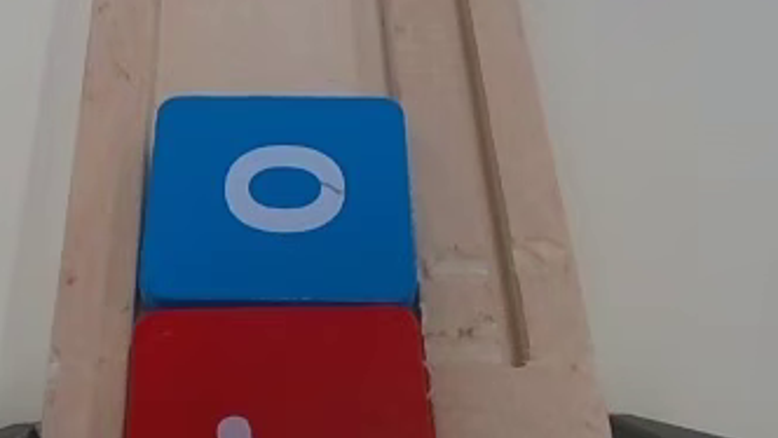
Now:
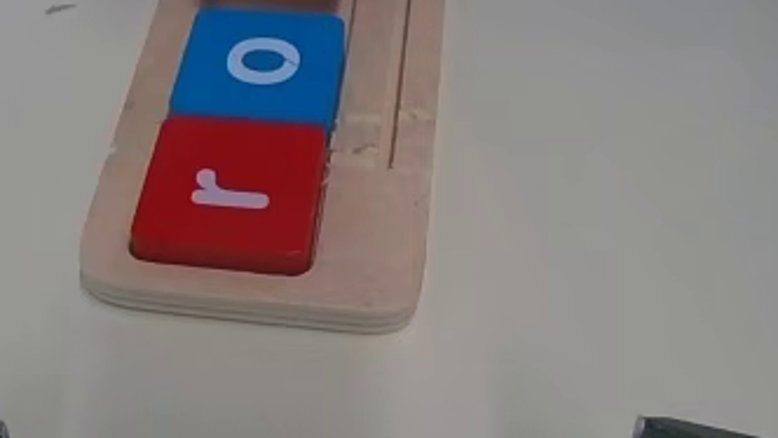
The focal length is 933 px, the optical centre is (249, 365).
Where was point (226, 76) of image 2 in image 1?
[228, 221]
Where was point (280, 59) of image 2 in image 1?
[312, 184]
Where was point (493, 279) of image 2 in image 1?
out of view
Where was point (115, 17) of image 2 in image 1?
[19, 111]
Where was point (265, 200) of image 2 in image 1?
out of view
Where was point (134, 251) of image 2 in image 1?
out of view
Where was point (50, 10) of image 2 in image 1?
out of view
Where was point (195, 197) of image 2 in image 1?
out of view
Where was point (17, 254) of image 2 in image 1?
out of view
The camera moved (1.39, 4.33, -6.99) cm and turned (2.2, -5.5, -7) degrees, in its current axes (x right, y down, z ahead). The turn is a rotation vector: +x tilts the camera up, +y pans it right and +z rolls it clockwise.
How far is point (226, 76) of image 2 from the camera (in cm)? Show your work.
Match in image 1: (228, 221)
Lens distortion: small
Without the rotation = (228, 221) rotated by (-2.2, 5.5, 7) degrees = (333, 261)
Disparity in y = 261 − 76 = 185 px
Pixels from centre = 261 − 365 = -104 px
Depth = (focal length × move down − pixels from centre × move ahead) ÷ disparity = (933 × 4.33 − (-104) × (-6.99)) ÷ 185 = (4039.89 − 726.96) ÷ 185 = 3312.93 ÷ 185 = 17.9 cm
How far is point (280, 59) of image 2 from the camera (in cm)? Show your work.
Match in image 1: (312, 184)
Lens distortion: small
Without the rotation = (312, 184) rotated by (-2.2, 5.5, 7) degrees = (422, 233)
Disparity in y = 233 − 59 = 174 px
Pixels from centre = 233 − 365 = -132 px
Depth = (focal length × move down − pixels from centre × move ahead) ÷ disparity = (933 × 4.33 − (-132) × (-6.99)) ÷ 174 = (4039.89 − 922.68) ÷ 174 = 3117.21 ÷ 174 = 17.9 cm
